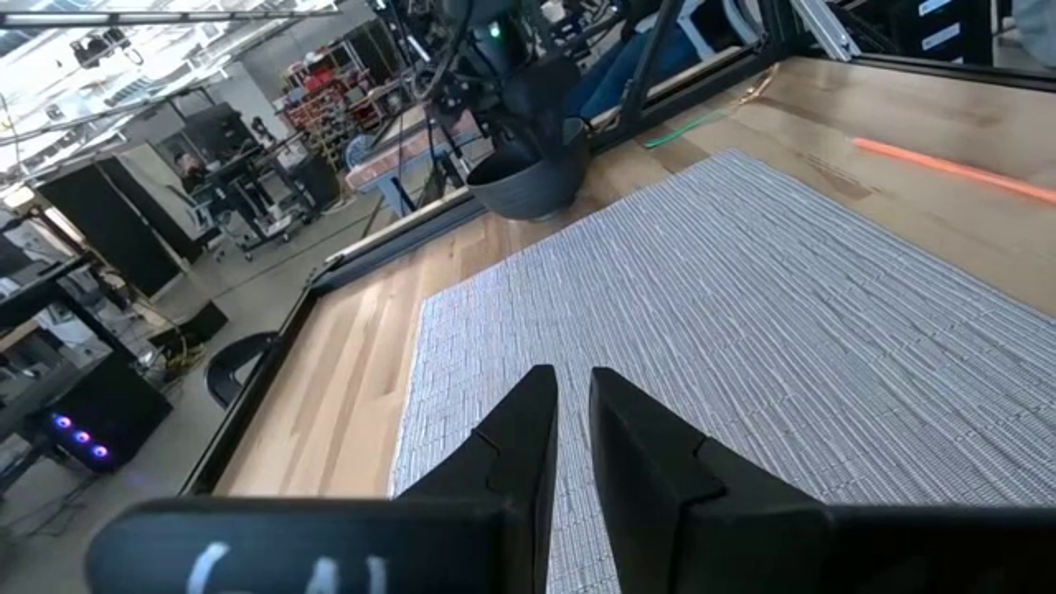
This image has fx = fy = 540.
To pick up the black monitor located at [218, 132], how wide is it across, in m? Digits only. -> 0.43
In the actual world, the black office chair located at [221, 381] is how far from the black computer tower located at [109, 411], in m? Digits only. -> 3.31
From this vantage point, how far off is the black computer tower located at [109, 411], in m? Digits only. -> 3.12
